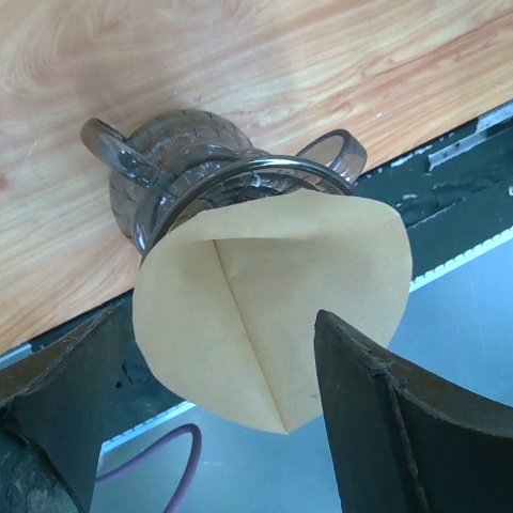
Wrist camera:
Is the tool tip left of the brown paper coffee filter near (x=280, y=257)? Yes.
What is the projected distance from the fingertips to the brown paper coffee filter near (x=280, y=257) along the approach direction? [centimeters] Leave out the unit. 5.0
